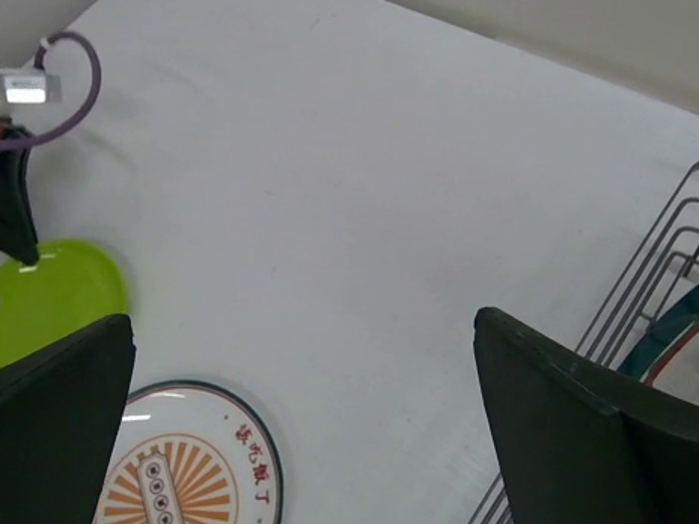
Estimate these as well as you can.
camera to the spot at (627, 318) distance pls
(in cm) Return JSON.
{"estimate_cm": 46.4}
camera to the spot at (412, 410) distance pls
(in cm) Return JSON.
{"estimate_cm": 45.5}
camera to the spot at (634, 256) distance pls
(in cm) Return JSON.
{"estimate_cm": 48.7}
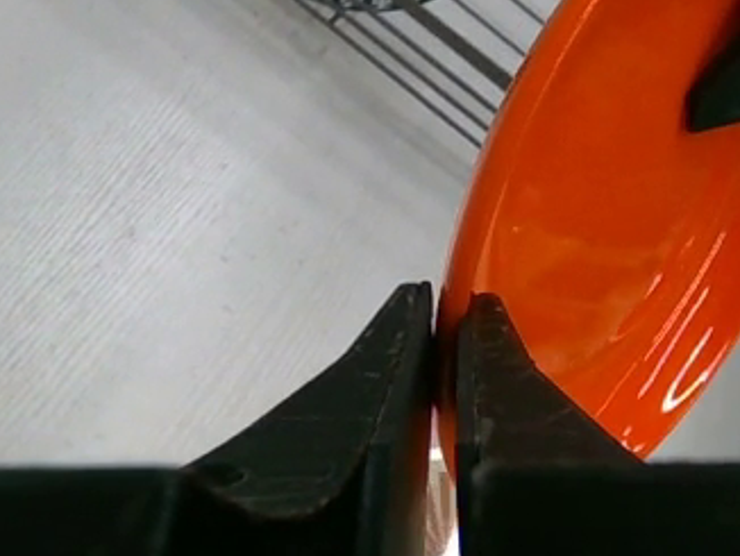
camera to the plate at (654, 178) distance pls
(in cm) Return JSON.
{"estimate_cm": 18.7}
camera to the spot at (525, 423) distance pls
(in cm) Return JSON.
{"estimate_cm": 8.8}
camera to the spot at (51, 257) distance pls
(in cm) Return JSON.
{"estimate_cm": 43.2}
